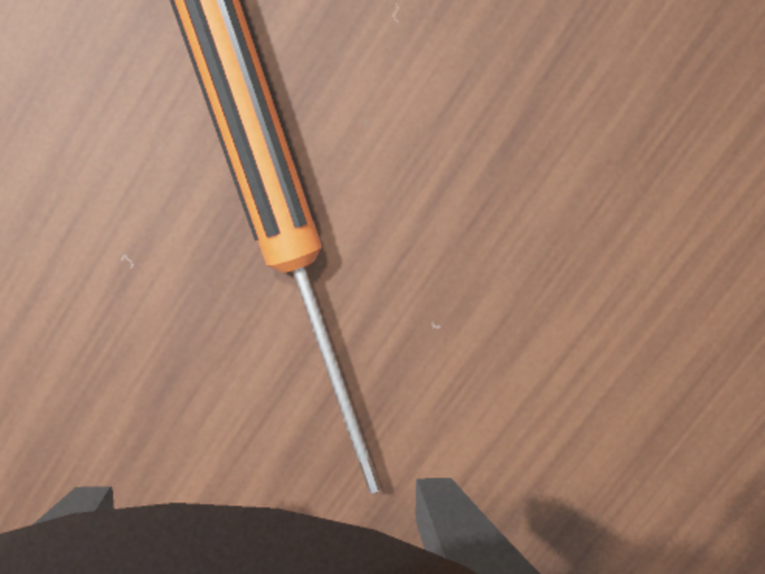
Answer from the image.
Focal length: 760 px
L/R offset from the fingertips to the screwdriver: 0.4 cm to the left
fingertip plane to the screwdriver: 5.0 cm
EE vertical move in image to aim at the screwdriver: Up
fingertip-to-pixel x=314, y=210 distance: 8.5 cm
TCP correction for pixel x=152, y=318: 3.4 cm to the left, 2.5 cm up
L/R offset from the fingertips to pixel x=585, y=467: 8.9 cm to the right
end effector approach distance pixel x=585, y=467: 6.5 cm
